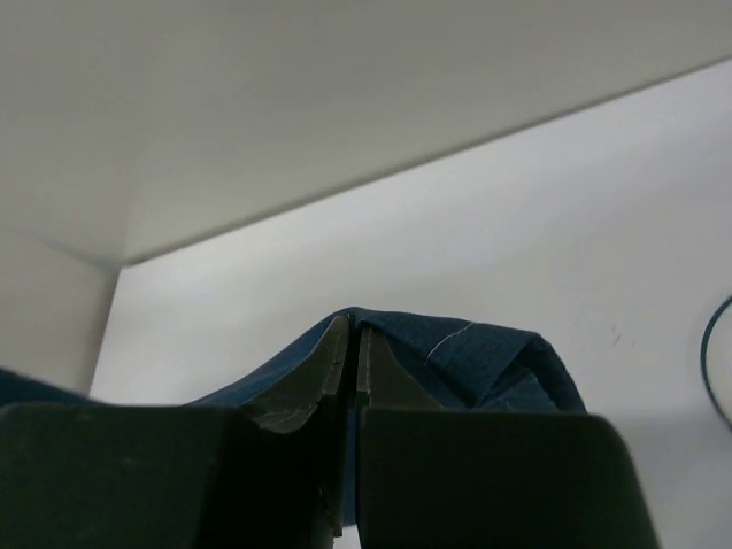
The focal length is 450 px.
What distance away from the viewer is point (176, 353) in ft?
2.36

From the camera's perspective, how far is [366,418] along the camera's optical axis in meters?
0.03

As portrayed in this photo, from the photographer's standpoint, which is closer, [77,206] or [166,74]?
[166,74]

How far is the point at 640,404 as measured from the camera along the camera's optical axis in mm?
402

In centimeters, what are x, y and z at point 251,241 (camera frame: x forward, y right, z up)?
(74.9, -18.9, 5.4)

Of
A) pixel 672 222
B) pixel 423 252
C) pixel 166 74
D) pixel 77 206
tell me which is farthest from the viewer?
pixel 77 206

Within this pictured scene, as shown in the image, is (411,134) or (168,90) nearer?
(168,90)

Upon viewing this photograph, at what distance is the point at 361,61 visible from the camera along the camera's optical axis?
1.611ft

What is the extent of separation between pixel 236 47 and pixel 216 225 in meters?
0.37

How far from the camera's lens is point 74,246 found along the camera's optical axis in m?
0.82

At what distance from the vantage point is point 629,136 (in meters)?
0.51

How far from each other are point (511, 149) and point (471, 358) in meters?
0.51

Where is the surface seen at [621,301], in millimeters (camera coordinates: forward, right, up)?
(445, 257, -27)

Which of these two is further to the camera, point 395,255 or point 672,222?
point 395,255

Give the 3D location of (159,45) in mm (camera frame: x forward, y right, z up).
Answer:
(461, -212, 236)

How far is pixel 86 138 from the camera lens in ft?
1.90

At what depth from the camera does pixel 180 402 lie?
671mm

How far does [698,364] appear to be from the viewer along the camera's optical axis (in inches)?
15.49

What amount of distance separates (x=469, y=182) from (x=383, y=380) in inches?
21.21

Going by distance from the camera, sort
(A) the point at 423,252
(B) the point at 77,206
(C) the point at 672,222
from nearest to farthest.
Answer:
(C) the point at 672,222 < (A) the point at 423,252 < (B) the point at 77,206

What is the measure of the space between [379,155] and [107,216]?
46.5 centimetres

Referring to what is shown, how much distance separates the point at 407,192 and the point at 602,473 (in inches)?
24.42

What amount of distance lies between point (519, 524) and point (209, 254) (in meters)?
0.81
